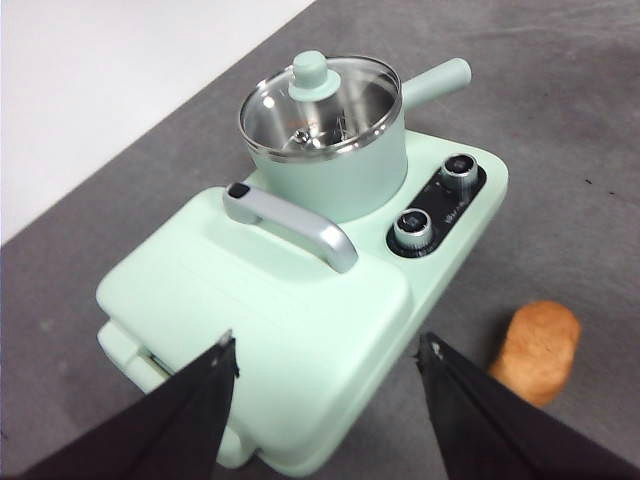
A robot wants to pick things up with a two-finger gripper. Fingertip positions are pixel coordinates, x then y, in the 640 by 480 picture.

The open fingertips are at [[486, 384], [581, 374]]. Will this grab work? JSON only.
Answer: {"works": true}

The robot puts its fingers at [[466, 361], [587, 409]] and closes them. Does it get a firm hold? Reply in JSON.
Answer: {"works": true}

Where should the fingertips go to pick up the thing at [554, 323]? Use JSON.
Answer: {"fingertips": [[492, 336], [585, 376]]}

